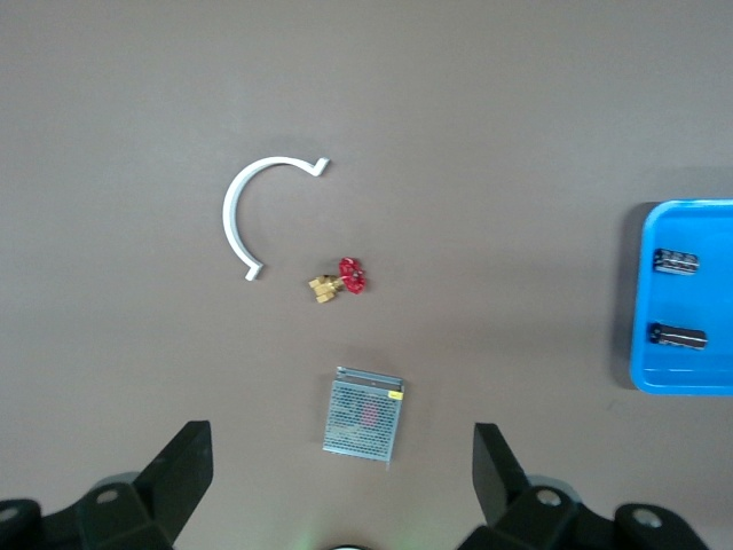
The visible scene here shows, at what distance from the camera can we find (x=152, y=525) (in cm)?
8.8

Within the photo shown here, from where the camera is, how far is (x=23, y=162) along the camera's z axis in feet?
2.090

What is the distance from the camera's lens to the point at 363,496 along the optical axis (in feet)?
2.265

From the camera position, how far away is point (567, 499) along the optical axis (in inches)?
4.17

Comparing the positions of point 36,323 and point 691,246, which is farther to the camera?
point 36,323

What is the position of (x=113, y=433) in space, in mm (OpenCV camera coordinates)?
(-407, 245, 700)

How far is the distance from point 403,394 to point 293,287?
8.94 inches

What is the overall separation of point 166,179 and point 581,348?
25.16 inches

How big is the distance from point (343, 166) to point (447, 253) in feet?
0.616

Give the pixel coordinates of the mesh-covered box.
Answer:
(367, 415)

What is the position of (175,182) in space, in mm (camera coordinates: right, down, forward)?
(-277, -138, 629)

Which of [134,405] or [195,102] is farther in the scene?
[134,405]

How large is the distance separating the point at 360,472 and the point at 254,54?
2.048ft

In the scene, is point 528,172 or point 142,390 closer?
point 528,172

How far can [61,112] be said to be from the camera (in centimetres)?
62.2

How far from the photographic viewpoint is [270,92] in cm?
60.0

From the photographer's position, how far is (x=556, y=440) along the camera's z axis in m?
0.656

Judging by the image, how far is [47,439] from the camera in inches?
27.87
